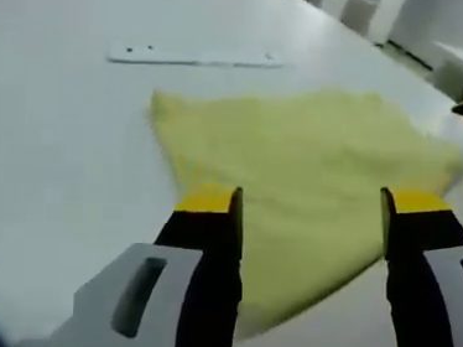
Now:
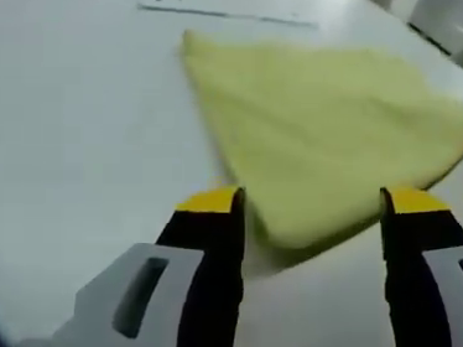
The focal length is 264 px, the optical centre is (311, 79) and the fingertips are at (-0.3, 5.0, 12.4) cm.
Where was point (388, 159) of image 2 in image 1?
[365, 217]
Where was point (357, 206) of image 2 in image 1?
[333, 270]
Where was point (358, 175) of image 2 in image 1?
[335, 238]
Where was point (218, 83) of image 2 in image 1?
[189, 149]
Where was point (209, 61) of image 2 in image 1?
[180, 121]
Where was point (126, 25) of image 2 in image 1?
[96, 77]
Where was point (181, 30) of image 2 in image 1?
[150, 88]
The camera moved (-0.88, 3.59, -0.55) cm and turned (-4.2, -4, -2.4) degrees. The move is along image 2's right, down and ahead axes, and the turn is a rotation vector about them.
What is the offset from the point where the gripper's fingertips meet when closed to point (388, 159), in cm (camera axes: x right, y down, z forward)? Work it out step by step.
Match in image 1: (365, 217)
Lens distortion: too large to triangulate
Depth by eye: about 21.1 cm
Right of the camera: about 6.5 cm
Down from the camera: about 6.8 cm
Offset = (right, down, depth) - fingertips = (6.5, 6.8, 21.1) - (-0.3, 5.0, 12.4) = (6.8, 1.8, 8.7) cm
Between the fingers? no
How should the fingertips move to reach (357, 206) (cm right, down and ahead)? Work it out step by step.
Match in image 1: (333, 270)
Lens distortion: too large to triangulate
Depth by eye: about 15.5 cm
Right of the camera: about 3.0 cm
Down from the camera: about 8.2 cm
Offset = (right, down, depth) - fingertips = (3.0, 8.2, 15.5) - (-0.3, 5.0, 12.4) = (3.3, 3.2, 3.1) cm
Between the fingers? no
